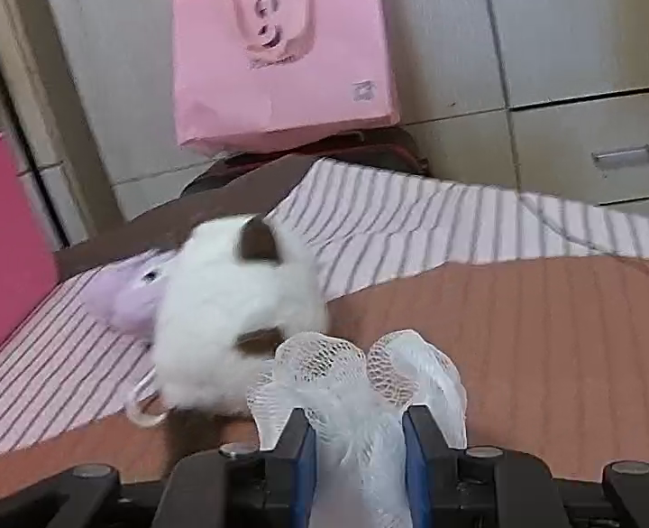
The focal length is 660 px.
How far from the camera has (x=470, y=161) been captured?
3.445ft

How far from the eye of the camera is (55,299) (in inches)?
16.48

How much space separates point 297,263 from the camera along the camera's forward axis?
254 millimetres

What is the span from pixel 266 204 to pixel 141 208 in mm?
730

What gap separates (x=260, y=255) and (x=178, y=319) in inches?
1.57

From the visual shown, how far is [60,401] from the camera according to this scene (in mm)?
311

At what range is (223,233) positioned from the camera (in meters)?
0.259

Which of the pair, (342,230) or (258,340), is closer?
(258,340)

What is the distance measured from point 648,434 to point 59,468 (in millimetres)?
235

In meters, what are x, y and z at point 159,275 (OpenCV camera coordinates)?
(-0.081, 0.006, 0.322)

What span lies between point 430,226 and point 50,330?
0.234m

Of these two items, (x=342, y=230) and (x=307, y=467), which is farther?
(x=342, y=230)

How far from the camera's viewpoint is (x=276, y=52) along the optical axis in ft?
2.920

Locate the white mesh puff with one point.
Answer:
[366,402]

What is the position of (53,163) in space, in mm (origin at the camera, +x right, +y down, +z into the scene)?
(-563, -208, 1307)

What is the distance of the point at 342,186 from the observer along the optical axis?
0.500m

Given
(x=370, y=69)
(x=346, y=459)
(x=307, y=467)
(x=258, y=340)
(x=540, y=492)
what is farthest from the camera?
(x=370, y=69)

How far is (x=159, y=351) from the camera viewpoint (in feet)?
0.849
